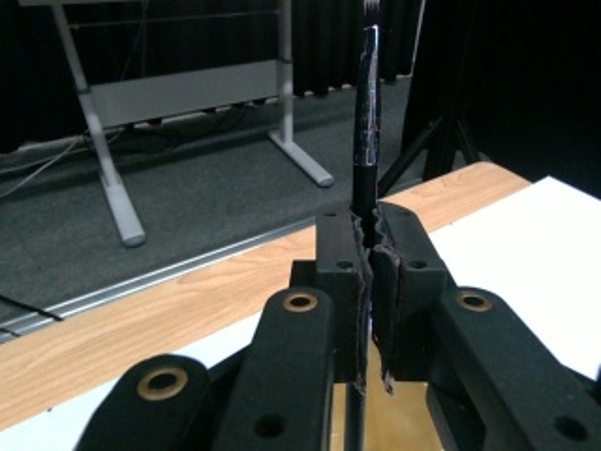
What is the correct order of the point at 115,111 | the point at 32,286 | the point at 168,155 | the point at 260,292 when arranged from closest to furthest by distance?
the point at 260,292 < the point at 32,286 < the point at 115,111 < the point at 168,155

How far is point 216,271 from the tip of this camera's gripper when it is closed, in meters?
0.326

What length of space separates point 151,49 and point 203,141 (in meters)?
0.444

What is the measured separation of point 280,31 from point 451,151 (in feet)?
2.564

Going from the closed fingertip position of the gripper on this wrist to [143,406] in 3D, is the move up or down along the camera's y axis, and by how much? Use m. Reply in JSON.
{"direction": "down", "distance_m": 0.016}

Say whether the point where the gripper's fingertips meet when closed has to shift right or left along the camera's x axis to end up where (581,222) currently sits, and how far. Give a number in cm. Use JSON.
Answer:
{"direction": "right", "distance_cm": 30.6}

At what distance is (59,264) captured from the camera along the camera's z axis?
4.343 ft

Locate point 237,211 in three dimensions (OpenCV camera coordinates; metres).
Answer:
(-0.229, -0.052, 1.526)

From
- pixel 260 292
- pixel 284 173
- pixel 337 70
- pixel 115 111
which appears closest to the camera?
pixel 260 292

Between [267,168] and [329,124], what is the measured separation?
51.2 centimetres

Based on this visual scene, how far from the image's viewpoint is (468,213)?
494 millimetres

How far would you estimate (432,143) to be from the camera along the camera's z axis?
4.838ft

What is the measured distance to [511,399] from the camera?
5.1 centimetres

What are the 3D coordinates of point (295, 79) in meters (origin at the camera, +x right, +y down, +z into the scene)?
(-0.022, -0.812, 2.279)

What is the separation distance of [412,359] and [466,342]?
0.073 ft

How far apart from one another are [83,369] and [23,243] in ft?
4.263

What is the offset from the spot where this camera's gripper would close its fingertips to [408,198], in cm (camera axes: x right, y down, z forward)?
(12.4, -4.3, 40.9)

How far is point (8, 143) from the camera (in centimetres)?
187.3

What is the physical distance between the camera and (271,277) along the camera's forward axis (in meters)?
0.413

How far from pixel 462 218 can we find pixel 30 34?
194.5 cm

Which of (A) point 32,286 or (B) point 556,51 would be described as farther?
(A) point 32,286

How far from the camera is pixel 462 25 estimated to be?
46.03 inches

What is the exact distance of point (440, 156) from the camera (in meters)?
1.488

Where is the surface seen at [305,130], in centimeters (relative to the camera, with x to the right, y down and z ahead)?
(2.7, -47.2, 203.3)

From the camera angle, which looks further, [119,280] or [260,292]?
[119,280]

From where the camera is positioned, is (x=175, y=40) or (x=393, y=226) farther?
(x=175, y=40)

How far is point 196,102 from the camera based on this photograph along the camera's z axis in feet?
5.299
